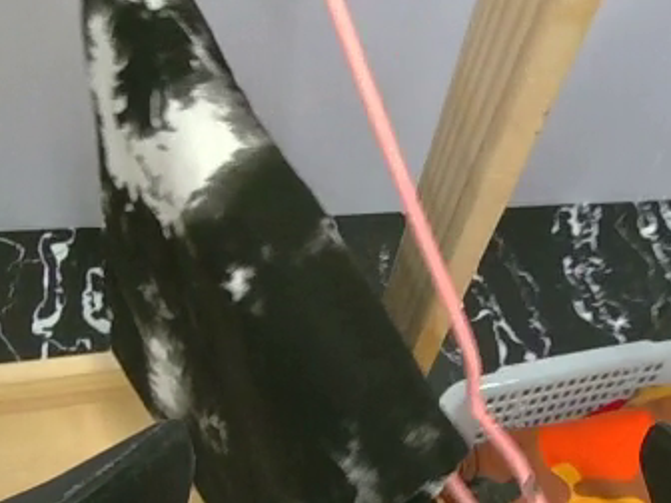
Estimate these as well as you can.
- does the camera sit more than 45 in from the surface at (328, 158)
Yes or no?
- No
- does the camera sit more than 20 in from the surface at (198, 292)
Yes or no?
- No
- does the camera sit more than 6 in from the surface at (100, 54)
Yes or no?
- Yes
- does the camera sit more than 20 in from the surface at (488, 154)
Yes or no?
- No
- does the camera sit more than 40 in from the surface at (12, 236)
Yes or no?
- No
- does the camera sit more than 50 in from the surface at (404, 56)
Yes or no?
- No
